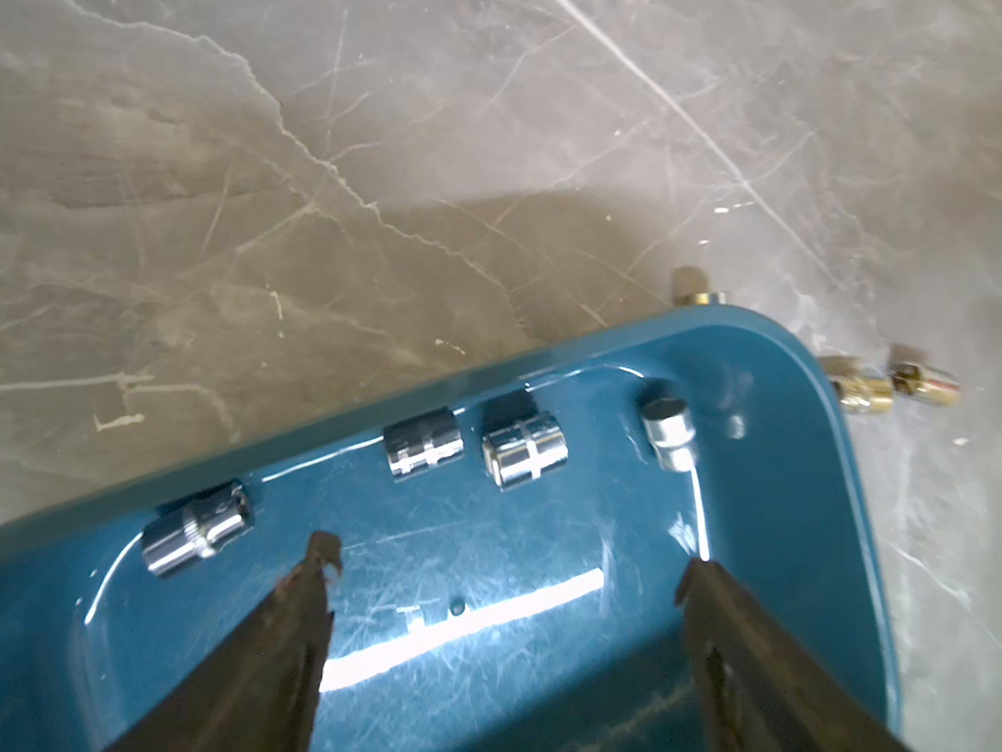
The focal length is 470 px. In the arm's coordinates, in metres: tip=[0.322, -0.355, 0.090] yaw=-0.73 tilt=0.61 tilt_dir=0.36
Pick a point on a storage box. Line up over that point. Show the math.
Storage box: pixel (770, 494)
Spot straight below the gripper: (436, 489)
Error right in the image ≈ 0.117 m
Error up in the image ≈ -0.003 m
Image right, in the arm's axes = (cos(yaw), sin(yaw)) = (cos(-0.73), sin(-0.73)) = (0.745, -0.667)
Image up, in the arm's axes = (-sin(yaw), cos(yaw)) = (0.667, 0.745)
Move = error right × image right + error up × image up = 0.117 × (0.745, -0.667) + (-0.003) × (0.667, 0.745) = (0.085, -0.080) m
Target = tip + move = (0.322, -0.355) + (0.085, -0.080) = (0.407, -0.435) m
Length of the move = √(0.085² + (-0.080)²) = 0.117 m
Lined up to begin with (within 0.02 m)? 0.117 ≥ 0.02, so no
